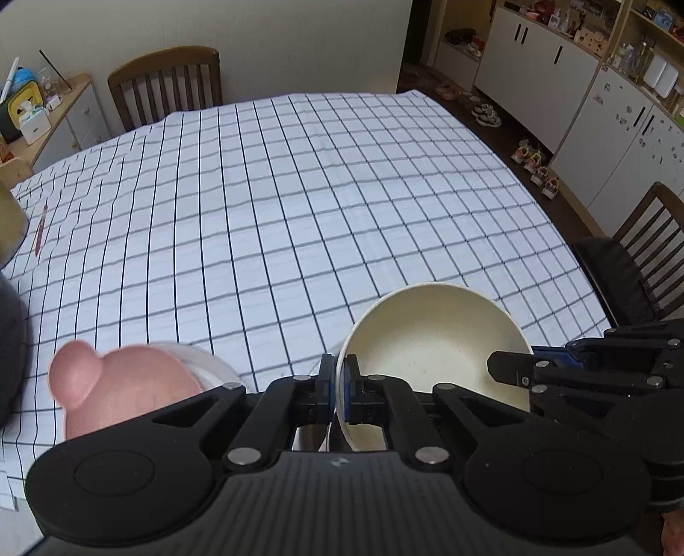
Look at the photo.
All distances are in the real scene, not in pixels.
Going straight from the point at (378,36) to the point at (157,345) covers 1396mm.
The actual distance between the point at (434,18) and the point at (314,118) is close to 2895mm.
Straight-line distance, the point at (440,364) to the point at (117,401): 297mm.
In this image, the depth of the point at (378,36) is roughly 1046mm.
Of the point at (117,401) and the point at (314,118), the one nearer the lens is the point at (117,401).
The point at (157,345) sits 274mm from the camera.
